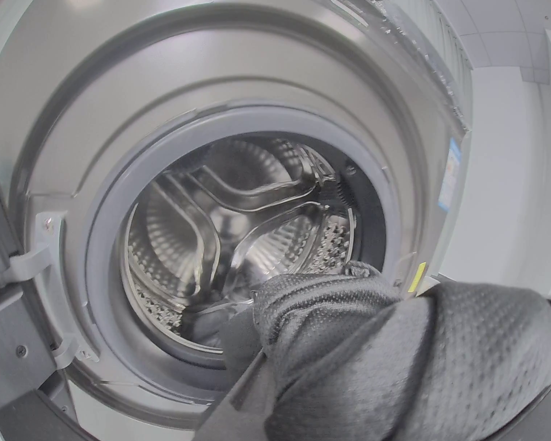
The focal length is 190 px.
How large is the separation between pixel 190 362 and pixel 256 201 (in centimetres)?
33.0

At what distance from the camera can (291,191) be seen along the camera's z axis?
47.1 centimetres

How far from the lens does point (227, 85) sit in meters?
0.109

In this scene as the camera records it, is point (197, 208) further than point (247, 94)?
Yes

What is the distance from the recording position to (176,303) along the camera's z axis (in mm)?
395

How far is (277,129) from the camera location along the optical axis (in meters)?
0.121

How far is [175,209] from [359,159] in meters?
0.362

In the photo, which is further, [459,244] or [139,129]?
[459,244]

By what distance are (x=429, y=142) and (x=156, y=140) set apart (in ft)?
0.914

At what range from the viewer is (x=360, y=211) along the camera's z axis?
22.6 centimetres

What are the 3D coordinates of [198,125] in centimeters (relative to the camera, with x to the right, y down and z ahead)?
(-4.5, -5.6, 10.2)

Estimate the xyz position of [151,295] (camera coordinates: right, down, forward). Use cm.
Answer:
(-27.8, 16.0, 35.6)

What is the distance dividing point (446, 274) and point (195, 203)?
265.7cm

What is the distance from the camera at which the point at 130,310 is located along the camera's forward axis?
0.144 m

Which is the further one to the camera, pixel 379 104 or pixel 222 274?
pixel 222 274

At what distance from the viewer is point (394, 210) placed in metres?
0.188

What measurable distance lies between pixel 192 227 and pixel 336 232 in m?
0.339

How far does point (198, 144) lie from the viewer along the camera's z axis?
4.17 inches

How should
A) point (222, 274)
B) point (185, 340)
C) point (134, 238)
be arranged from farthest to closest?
point (222, 274) > point (134, 238) > point (185, 340)

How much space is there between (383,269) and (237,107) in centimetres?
23.2

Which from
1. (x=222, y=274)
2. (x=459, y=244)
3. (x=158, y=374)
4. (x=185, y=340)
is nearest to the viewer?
(x=158, y=374)

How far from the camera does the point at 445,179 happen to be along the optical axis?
21.9 cm

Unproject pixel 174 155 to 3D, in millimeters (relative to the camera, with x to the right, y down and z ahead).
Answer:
(-59, -39, 102)
